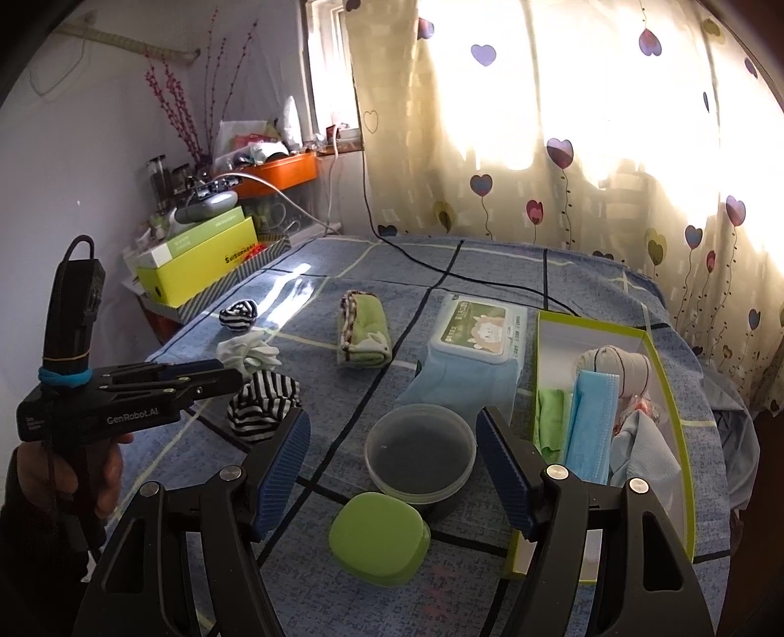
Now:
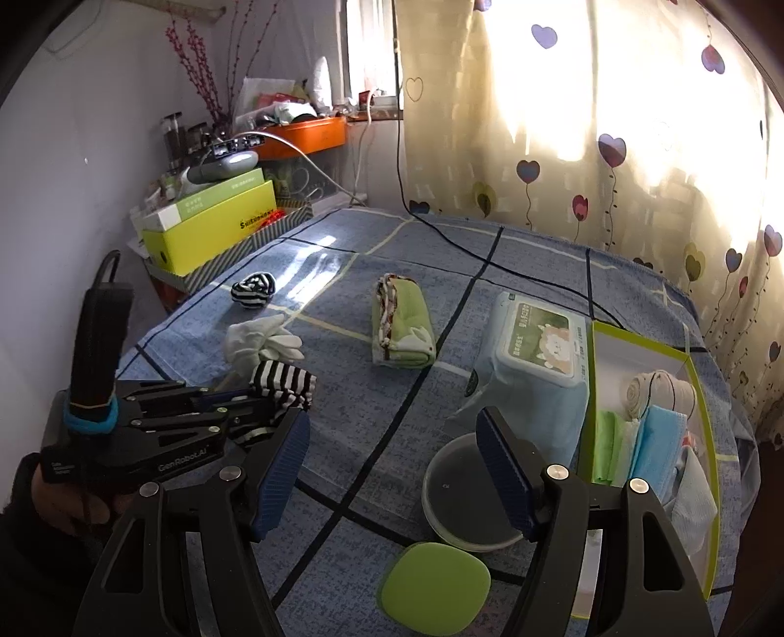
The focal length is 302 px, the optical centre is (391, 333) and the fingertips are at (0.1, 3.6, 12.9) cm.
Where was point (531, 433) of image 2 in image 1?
[467, 407]
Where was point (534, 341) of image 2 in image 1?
[467, 329]
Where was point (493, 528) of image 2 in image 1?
[427, 481]
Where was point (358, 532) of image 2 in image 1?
[325, 503]
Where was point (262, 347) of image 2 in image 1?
[246, 356]
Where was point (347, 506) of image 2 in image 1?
[316, 482]
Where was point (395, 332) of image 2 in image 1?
[354, 337]
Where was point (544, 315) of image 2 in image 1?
[481, 308]
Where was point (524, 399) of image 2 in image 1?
[457, 378]
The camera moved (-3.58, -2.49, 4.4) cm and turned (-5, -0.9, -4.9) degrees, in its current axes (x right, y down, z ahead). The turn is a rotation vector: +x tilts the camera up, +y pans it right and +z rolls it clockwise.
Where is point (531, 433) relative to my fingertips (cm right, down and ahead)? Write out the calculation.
In image 1: (467, 407)
Lens distortion: too large to triangulate
Estimated depth ≈ 17.5 cm
Right of the camera ≈ 9.2 cm
Down from the camera ≈ 6.6 cm
From the fingertips = (right, down, depth) - fingertips = (9.2, 6.6, 17.5) - (0.1, 3.6, 12.9) = (9.1, 3.0, 4.6) cm
Between the fingers? no
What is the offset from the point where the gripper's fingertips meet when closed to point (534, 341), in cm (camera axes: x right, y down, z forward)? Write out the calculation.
In image 1: (467, 329)
Lens distortion: too large to triangulate
Estimated depth ≈ 20.3 cm
Right of the camera ≈ 10.5 cm
Down from the camera ≈ 0.6 cm
From the fingertips = (right, down, depth) - fingertips = (10.5, 0.6, 20.3) - (0.1, 3.6, 12.9) = (10.4, -3.0, 7.4) cm
Between the fingers? no
